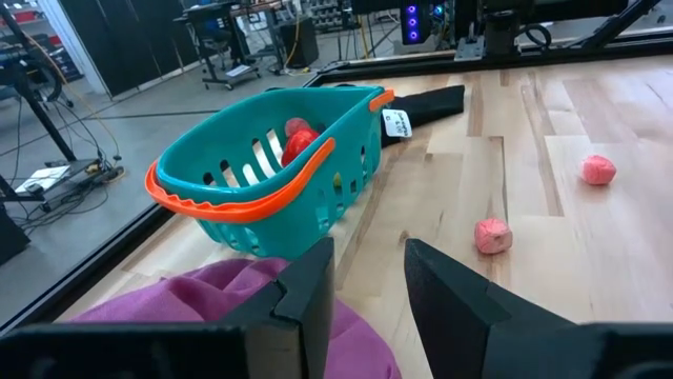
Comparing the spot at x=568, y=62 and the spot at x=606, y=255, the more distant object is the spot at x=568, y=62.
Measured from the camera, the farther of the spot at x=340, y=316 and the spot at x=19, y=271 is the spot at x=19, y=271.
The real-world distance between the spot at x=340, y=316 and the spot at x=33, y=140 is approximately 4.84 m.
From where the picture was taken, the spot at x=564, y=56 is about 0.61 m away.
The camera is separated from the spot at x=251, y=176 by 0.42 m.
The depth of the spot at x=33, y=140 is 3.66 m.
